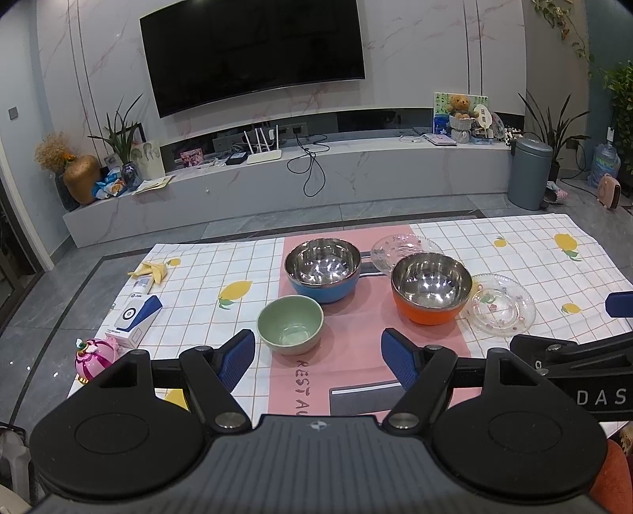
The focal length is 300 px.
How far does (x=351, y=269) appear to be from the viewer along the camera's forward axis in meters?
0.491

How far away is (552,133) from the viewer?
131.5 cm

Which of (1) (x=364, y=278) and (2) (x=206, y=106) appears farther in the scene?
(2) (x=206, y=106)

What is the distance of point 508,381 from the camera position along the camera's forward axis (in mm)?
76

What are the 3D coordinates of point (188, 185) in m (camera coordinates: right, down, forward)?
(-0.730, -0.445, 1.519)

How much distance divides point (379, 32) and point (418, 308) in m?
1.587

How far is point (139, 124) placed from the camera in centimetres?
147.0

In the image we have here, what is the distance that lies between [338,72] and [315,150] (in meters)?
0.458

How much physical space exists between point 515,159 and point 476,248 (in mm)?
1256

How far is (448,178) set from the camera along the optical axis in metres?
1.519

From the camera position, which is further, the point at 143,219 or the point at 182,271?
the point at 143,219

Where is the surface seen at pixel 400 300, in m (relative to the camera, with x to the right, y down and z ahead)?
(0.123, 0.054, 0.419)

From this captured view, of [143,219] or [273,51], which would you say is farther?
[143,219]

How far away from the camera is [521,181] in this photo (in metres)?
1.351

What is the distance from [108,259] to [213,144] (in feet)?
3.212

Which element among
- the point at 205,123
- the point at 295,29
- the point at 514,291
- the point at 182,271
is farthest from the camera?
the point at 205,123

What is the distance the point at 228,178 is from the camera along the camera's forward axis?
1.510 metres

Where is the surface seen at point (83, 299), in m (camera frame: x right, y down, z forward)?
(-1.283, 0.197, 1.235)

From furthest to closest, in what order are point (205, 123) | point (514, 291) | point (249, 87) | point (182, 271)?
1. point (205, 123)
2. point (249, 87)
3. point (182, 271)
4. point (514, 291)

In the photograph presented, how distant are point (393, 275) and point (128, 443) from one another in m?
0.431

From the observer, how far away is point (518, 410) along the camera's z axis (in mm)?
53

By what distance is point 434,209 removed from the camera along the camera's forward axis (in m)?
1.480

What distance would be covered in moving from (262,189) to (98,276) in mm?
1115
